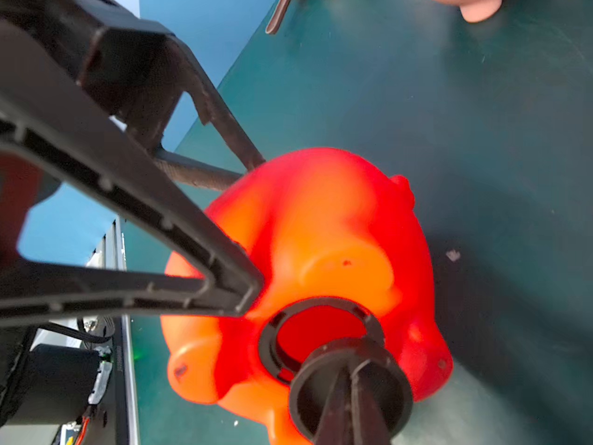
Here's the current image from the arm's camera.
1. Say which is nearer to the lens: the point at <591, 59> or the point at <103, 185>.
The point at <103, 185>
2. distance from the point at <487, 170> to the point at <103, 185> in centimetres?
17.0 centimeters
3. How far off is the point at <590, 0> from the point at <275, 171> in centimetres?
20.5 centimeters
